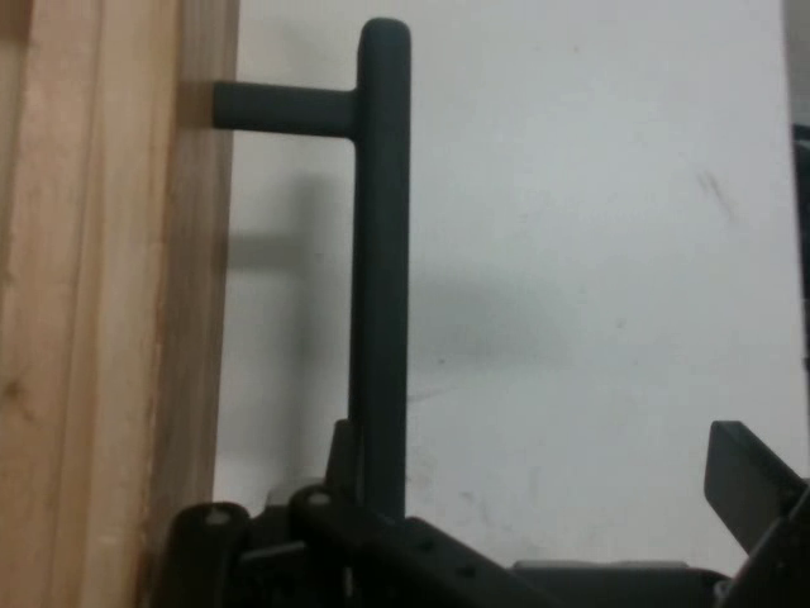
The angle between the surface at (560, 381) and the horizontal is 0 deg.
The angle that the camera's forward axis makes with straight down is 12 deg.
